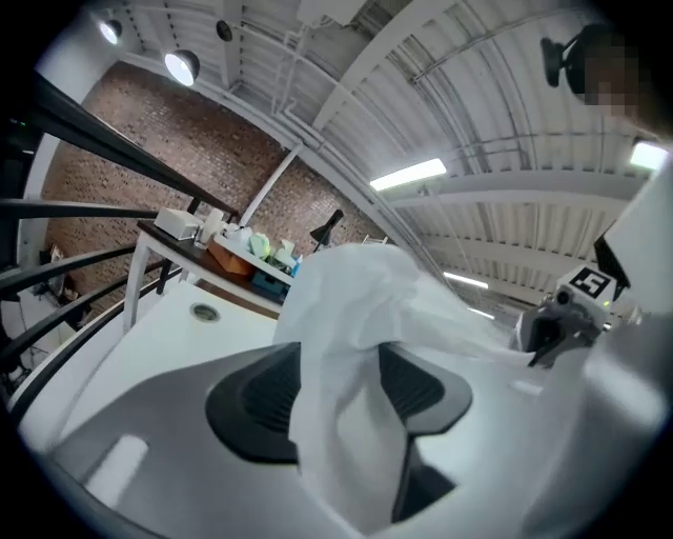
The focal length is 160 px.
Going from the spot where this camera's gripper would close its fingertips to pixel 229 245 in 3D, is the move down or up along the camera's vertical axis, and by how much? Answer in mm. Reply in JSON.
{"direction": "up", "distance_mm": 132}

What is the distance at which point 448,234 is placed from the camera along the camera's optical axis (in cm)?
318.0

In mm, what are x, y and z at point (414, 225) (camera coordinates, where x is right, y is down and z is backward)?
(1860, -1032, -3748)

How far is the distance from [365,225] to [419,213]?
1.22m

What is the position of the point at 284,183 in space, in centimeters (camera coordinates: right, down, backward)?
(-97.2, -142.8, -247.6)

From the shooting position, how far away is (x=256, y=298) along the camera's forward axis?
60.7 cm

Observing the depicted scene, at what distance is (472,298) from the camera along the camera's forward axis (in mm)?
4889

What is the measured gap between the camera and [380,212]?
135.61 inches

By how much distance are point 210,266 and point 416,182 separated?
2.96 meters

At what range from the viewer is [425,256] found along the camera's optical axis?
4.11 m

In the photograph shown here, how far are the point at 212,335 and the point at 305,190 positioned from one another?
9.460 feet

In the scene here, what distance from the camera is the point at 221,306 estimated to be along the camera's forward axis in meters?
0.32

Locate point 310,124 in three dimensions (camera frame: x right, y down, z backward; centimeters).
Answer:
(-53.1, -248.8, -222.0)

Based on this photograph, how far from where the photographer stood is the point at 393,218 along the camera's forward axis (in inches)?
128.54

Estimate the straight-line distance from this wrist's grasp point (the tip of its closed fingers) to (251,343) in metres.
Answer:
0.28

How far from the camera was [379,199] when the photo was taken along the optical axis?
2.94m

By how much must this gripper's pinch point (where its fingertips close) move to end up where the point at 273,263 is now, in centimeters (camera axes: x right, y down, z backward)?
(-30.3, -6.6, -56.1)

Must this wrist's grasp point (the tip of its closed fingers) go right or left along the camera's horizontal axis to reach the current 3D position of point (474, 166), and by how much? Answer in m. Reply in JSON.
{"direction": "right", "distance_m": 1.706}

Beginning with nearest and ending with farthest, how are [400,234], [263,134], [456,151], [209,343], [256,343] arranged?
[209,343] < [256,343] < [456,151] < [263,134] < [400,234]

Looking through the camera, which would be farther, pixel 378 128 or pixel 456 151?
pixel 378 128

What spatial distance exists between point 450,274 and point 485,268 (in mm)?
949

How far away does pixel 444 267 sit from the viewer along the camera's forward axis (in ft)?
15.46

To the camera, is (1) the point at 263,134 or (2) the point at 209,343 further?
(1) the point at 263,134

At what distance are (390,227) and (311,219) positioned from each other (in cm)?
192.4

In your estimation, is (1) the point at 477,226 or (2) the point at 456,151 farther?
(1) the point at 477,226

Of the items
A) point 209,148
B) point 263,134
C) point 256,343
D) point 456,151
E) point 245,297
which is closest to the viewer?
point 256,343

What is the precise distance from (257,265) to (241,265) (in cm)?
8.0
